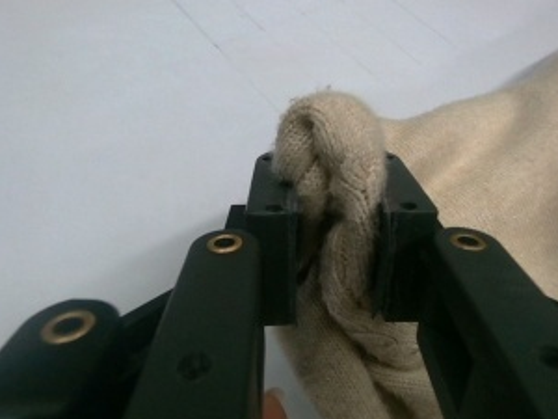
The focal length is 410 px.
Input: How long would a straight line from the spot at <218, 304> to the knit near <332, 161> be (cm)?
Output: Just about 4.6 centimetres.
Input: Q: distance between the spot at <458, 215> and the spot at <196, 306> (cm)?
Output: Roughly 11.6 centimetres in a straight line.
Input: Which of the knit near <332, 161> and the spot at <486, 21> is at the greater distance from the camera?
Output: The farther one is the spot at <486, 21>.
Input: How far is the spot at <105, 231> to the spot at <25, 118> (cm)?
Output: roughly 7.6 centimetres
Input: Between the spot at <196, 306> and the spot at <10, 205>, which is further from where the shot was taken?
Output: The spot at <10, 205>.
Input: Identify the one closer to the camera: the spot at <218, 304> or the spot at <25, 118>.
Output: I'd say the spot at <218, 304>.
